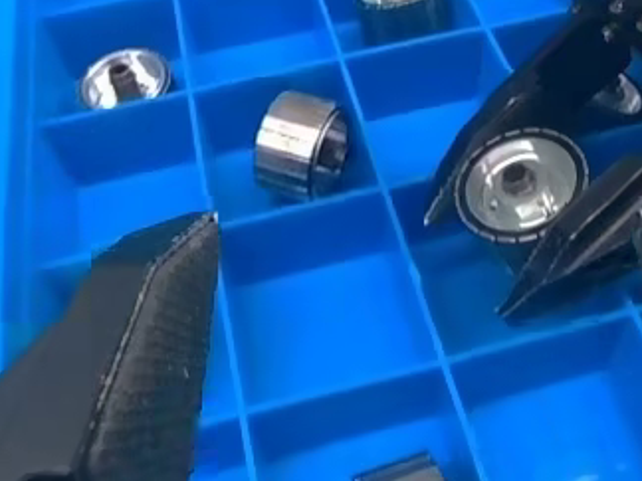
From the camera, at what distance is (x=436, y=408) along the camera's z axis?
0.22 meters

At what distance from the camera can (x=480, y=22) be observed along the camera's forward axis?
0.27m

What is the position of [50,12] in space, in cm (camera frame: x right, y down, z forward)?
(-10.0, -8.5, 28.6)

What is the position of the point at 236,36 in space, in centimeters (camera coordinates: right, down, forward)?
(-3.4, -8.2, 30.9)

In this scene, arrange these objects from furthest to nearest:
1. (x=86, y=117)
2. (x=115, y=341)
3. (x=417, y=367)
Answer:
(x=86, y=117), (x=417, y=367), (x=115, y=341)

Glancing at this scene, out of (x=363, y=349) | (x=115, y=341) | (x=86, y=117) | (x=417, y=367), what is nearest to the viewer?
(x=115, y=341)

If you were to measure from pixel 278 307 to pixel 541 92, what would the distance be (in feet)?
0.34

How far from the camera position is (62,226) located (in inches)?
9.96

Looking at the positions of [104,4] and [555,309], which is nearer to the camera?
[555,309]

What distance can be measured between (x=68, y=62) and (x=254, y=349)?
0.455 ft

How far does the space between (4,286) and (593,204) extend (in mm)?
151

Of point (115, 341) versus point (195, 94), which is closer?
point (115, 341)

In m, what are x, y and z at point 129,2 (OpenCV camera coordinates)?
(-0.073, -0.091, 0.293)

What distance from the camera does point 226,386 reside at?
22.0 cm

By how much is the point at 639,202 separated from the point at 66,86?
20.6cm

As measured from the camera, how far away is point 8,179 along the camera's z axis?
226mm

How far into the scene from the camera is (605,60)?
0.721 ft

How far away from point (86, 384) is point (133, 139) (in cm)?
21.5

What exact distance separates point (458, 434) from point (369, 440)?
0.087 feet

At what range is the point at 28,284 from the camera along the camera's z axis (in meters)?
0.22

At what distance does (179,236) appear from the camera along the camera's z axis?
9.0 cm

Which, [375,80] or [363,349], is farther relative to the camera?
[375,80]

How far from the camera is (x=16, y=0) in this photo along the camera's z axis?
0.27m
